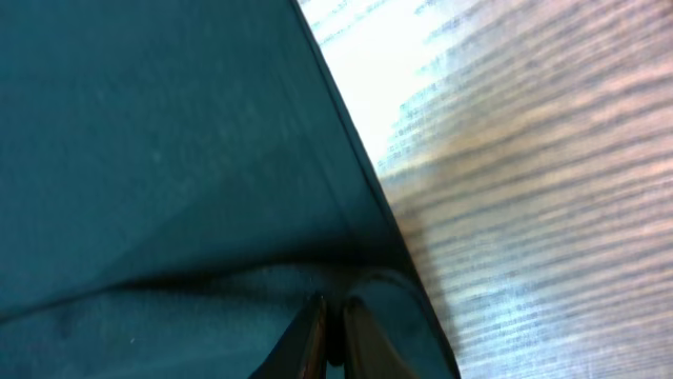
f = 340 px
What's the distance from my viewpoint to point <293, 268>, in centimeters?
Answer:
approximately 17.3 centimetres
Report the depth value at point <629, 334>. (Unit: centimeters)
Answer:
approximately 14.6 centimetres
What's the z-distance of point <496, 83> from the camera, in centimeters?
Answer:
approximately 13.8 centimetres
Point <65, 226> and point <614, 98>: distance, in centimeters?
Answer:
approximately 28.2 centimetres
Estimate how far from the lens point <614, 98> is. (Unit: centimeters)
Answer:
approximately 12.9 centimetres
Depth of point <220, 264> from the viewer, in centimeters?
Answer:
approximately 18.4 centimetres
